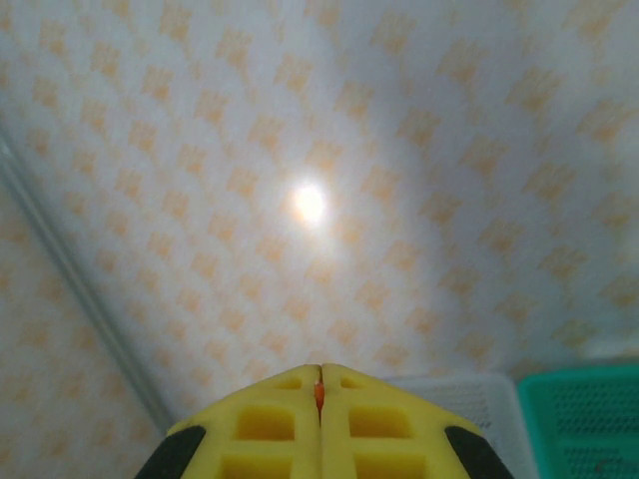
Query: What distance is the orange-patterned wall at (x=449, y=150) from the camera at (centimeters)? Return JSON.
Result: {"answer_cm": 53.3}
Query: I want to know how far the surface at (x=336, y=98) is from the camera. [centimeters] Return JSON.
Result: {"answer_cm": 54.5}
Query: How far is it from the surface at (x=319, y=73) over to the surface at (x=322, y=134) (centimeters)? Return JSON.
Result: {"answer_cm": 8.3}
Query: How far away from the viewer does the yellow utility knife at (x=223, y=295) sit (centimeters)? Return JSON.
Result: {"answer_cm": null}
